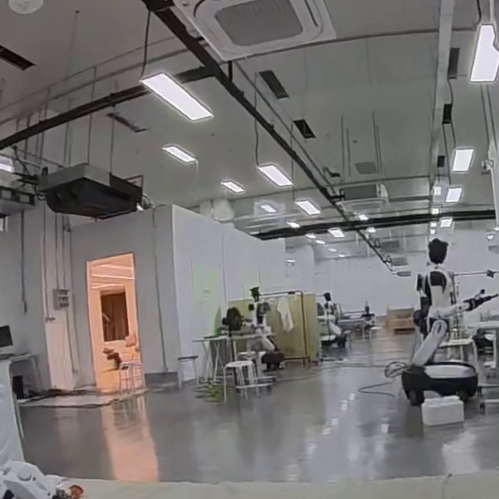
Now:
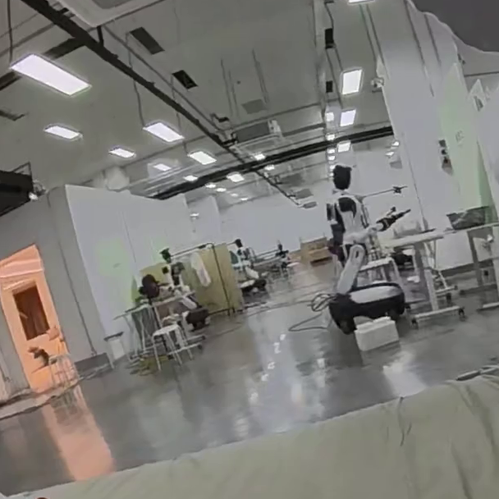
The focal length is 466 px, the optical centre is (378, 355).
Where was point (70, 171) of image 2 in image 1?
[179, 192]
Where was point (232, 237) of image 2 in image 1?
[322, 290]
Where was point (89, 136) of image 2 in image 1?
[203, 163]
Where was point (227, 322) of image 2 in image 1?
[301, 370]
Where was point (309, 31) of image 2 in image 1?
[429, 104]
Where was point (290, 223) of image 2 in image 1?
[381, 287]
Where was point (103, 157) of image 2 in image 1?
[213, 187]
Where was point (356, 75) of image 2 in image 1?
[468, 153]
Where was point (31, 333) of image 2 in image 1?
[110, 336]
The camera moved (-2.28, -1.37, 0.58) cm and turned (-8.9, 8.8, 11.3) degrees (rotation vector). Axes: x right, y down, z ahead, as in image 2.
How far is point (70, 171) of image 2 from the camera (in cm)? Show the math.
In image 1: (179, 192)
Lens distortion: too large to triangulate
Depth ≈ 681.7 cm
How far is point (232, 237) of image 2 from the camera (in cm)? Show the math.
In image 1: (322, 290)
Lens distortion: too large to triangulate
Depth ≈ 764.4 cm
